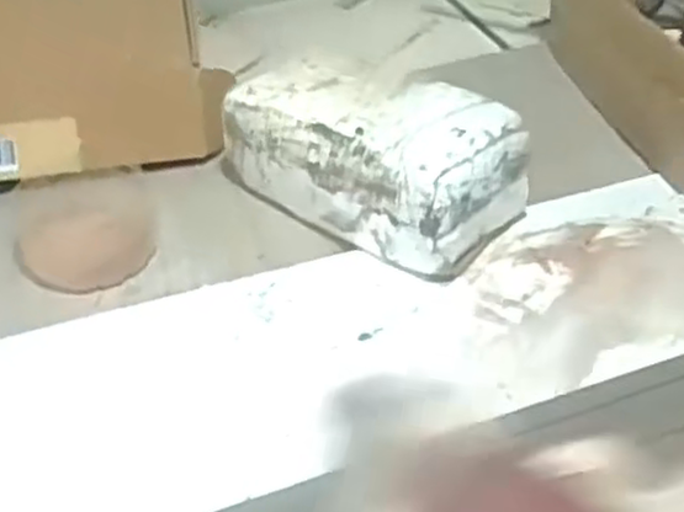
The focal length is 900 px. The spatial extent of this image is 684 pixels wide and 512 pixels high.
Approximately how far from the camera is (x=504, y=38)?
106.8 centimetres

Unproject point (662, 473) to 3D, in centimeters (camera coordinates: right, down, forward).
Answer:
(15.2, 10.3, 41.9)

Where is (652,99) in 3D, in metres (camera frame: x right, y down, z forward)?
(0.267, -0.135, 0.761)

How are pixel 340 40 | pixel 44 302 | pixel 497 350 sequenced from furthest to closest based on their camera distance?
pixel 340 40 → pixel 44 302 → pixel 497 350

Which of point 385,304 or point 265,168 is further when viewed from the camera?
point 265,168

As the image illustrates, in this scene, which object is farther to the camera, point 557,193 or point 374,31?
point 374,31

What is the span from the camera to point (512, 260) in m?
0.710

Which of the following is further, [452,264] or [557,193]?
[557,193]

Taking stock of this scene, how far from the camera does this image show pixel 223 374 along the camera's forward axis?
2.084 ft

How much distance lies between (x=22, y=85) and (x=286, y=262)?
0.380m

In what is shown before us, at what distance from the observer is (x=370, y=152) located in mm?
668

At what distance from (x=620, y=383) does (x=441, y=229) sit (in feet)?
0.653

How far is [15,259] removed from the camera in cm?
73.6

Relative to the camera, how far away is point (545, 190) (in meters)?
0.773

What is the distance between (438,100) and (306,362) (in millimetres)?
227

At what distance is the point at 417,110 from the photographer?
2.233ft

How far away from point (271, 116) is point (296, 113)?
0.026 metres

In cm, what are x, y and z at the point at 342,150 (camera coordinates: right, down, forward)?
(0.0, -8.1, 68.5)

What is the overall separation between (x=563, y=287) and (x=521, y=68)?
389 millimetres

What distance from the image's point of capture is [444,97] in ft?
2.276

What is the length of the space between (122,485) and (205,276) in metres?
0.195

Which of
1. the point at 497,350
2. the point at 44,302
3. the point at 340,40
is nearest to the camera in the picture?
the point at 497,350

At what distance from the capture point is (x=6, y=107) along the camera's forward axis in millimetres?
919
